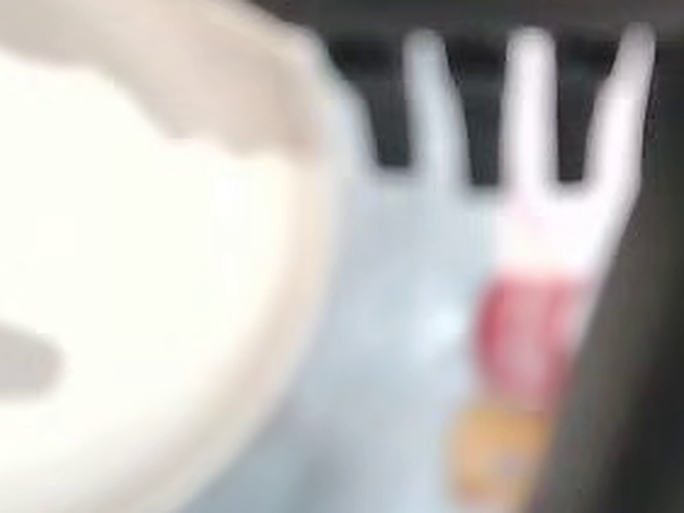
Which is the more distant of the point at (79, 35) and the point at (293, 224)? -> Of the pair the point at (79, 35) and the point at (293, 224), the one farther out is the point at (293, 224).
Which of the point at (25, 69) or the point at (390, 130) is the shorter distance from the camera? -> Of the point at (25, 69) and the point at (390, 130), nearest the camera position is the point at (390, 130).
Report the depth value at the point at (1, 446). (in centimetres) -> The photo places the point at (1, 446) at a depth of 20.6 centimetres.
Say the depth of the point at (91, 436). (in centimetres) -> The point at (91, 436) lies at roughly 22.1 centimetres from the camera.
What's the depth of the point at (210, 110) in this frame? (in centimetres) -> The photo places the point at (210, 110) at a depth of 24.8 centimetres.
